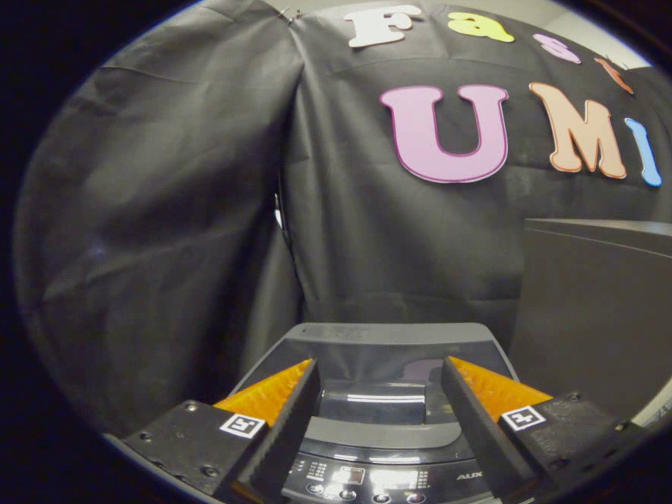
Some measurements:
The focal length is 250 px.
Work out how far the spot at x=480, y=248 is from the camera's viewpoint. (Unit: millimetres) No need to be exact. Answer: The depth is 423 mm.
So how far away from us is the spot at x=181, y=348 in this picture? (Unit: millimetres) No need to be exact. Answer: Its depth is about 293 mm.
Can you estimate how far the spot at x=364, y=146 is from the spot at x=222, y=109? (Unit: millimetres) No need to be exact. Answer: I get 302 mm.
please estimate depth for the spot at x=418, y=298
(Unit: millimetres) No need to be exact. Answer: I'd say 485 mm.
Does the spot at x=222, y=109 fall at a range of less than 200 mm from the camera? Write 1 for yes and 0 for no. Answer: 0
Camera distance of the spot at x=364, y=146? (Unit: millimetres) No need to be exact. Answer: Its depth is about 462 mm.
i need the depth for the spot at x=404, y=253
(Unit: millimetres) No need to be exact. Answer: Estimated at 477 mm.
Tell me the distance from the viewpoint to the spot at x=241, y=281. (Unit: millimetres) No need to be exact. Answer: Depth: 449 mm.
